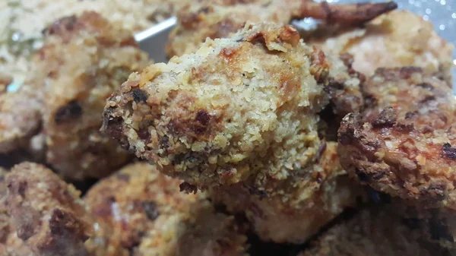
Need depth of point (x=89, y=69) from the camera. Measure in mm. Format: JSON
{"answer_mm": 239}
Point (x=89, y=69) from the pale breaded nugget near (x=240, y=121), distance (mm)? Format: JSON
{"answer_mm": 85}
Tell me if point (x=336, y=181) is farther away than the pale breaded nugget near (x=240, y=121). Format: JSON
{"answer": true}
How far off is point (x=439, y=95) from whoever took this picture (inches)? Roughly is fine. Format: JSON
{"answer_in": 8}
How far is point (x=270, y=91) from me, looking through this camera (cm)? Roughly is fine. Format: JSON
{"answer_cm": 18}
